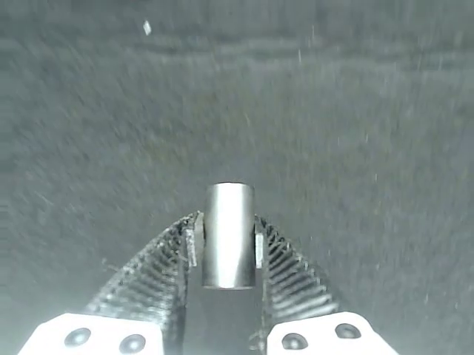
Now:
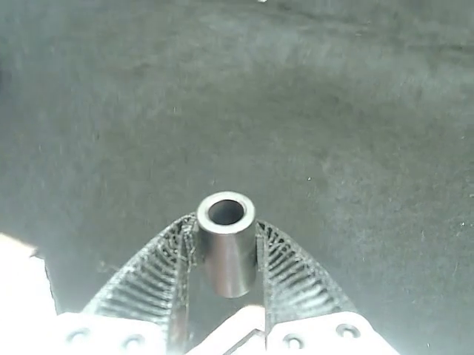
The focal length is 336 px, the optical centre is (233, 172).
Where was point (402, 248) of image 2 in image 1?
[405, 318]
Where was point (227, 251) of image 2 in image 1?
moved
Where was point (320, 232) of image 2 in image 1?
hidden
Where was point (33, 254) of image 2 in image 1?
out of view
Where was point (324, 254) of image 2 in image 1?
hidden
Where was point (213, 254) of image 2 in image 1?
moved
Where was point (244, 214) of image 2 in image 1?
moved
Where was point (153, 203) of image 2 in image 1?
hidden
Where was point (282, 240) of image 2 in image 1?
on the gripper
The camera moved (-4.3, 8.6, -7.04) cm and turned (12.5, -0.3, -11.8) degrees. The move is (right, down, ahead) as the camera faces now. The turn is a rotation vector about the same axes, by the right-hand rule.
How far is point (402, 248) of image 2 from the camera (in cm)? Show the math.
Same point in image 1: (405, 318)
Lens distortion: small
Without the rotation = (405, 318) rotated by (-12.5, 0.3, 11.8) degrees = (386, 456)
Disparity in y = 456 − 248 = 208 px
Pixels from centre = 456 − 172 = 284 px
Depth = (focal length × move down − pixels from centre × move ahead) ÷ disparity = (336 × 8.6 − 284 × (-7.04)) ÷ 208 = (2889.6 − (-1999.36)) ÷ 208 = 4888.96 ÷ 208 = 23.5 cm
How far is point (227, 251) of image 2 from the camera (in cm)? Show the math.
Same point in image 1: it moved, so can't triangulate
Depth ≈ 11.7 cm
